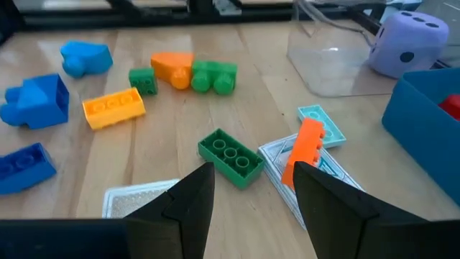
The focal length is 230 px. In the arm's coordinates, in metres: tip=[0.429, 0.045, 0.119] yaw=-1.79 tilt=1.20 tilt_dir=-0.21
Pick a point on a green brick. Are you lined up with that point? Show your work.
Green brick: at (230, 157)
Where the gripper would land if it went straight down: below the image
Offset right in the image: about -0.013 m
Offset up in the image: about 0.084 m
Image right, in the arm's axes = (cos(yaw), sin(yaw)) = (cos(-1.79), sin(-1.79)) = (-0.217, -0.976)
Image up, in the arm's axes = (-sin(yaw), cos(yaw)) = (0.976, -0.217)
Move = offset right * image right + offset up * image up = -0.013 * (-0.217, -0.976) + 0.084 * (0.976, -0.217) = (0.085, -0.006) m
Goal = tip + move = (0.429, 0.045) + (0.085, -0.006) = (0.514, 0.039) m
Distance to move = sqrt(0.085^2 + (-0.006)^2) = 0.085 m
Lined up (within 0.02 m)? 0.085 >= 0.02, so no
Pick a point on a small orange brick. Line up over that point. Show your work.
Small orange brick: at (307, 150)
Where the gripper would land if it went straight down: below the image
Offset right in the image: about 0.056 m
Offset up in the image: about 0.071 m
Image right, in the arm's axes = (cos(yaw), sin(yaw)) = (cos(-1.79), sin(-1.79)) = (-0.217, -0.976)
Image up, in the arm's axes = (-sin(yaw), cos(yaw)) = (0.976, -0.217)
Move = offset right * image right + offset up * image up = 0.056 * (-0.217, -0.976) + 0.071 * (0.976, -0.217) = (0.057, -0.070) m
Goal = tip + move = (0.429, 0.045) + (0.057, -0.070) = (0.486, -0.025) m
Distance to move = sqrt(0.057^2 + (-0.070)^2) = 0.090 m
Lined up to begin with (within 0.02 m)? 0.090 >= 0.02, so no
